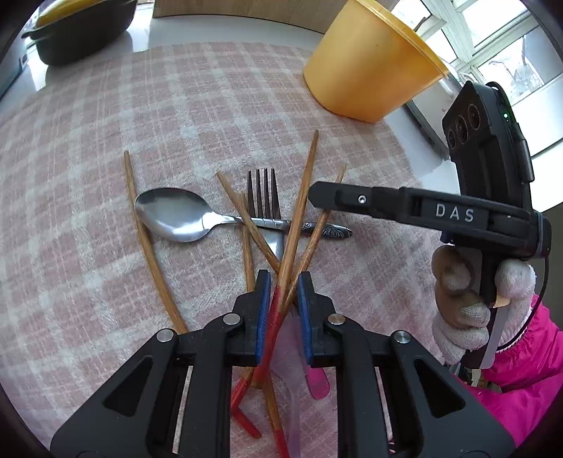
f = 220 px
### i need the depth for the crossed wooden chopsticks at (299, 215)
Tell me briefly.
I'd estimate 159 mm.

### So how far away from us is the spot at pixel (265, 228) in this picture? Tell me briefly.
Around 151 mm.

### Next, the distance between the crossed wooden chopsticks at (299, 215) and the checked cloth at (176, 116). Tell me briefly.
About 128 mm, straight-line.

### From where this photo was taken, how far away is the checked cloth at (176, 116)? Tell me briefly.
146 mm from the camera.

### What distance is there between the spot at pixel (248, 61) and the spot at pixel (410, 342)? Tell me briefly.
Just about 290 mm.

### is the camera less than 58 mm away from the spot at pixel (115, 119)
nope

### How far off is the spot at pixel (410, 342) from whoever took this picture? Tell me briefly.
The camera is 61 mm from the spot at pixel (410, 342).

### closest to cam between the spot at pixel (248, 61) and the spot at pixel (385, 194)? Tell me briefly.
I'd say the spot at pixel (385, 194).

